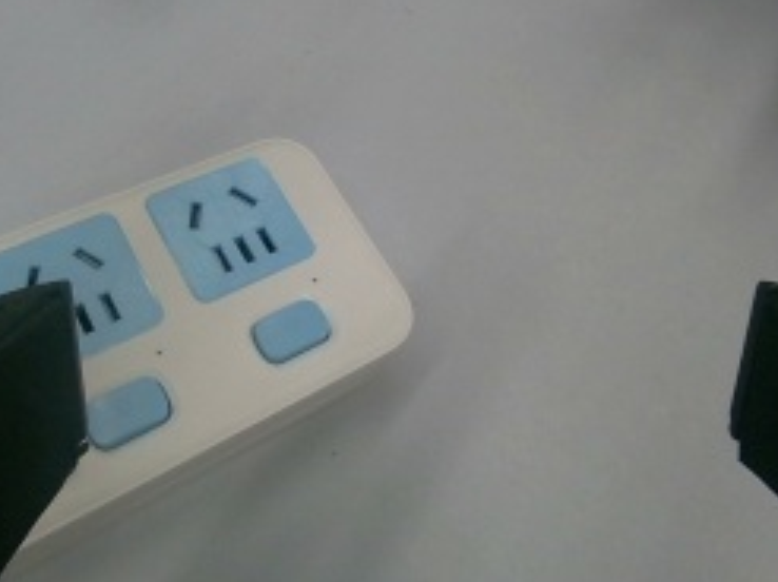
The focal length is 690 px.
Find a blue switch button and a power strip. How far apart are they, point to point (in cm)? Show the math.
Blue switch button: pixel (292, 330), depth ≈ 16.8 cm
Power strip: pixel (245, 311), depth ≈ 16.9 cm
Difference across the image ≈ 1.3 cm
Depth difference = 16.9 − 16.8 = 0.1 cm
Straight-line distance = √(difference across the image² + depth difference²) = √(1.3² + 0.1²) = 1.3 cm
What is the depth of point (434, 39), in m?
0.268
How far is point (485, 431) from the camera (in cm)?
19.7
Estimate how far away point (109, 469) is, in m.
0.147
